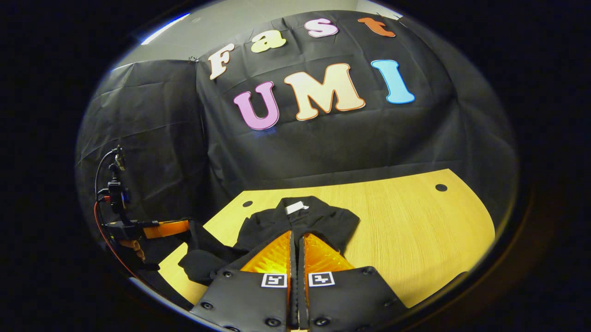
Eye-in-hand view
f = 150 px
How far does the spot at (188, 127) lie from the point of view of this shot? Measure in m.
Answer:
About 0.829 metres.
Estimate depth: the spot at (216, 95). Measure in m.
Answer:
About 0.813 metres.
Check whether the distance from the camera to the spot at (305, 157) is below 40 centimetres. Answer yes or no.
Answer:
No.
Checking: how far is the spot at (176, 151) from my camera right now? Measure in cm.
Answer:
About 78.5 centimetres.
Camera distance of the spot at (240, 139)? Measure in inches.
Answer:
About 36.6 inches.
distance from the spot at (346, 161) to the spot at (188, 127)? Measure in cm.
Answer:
About 107.5 centimetres.
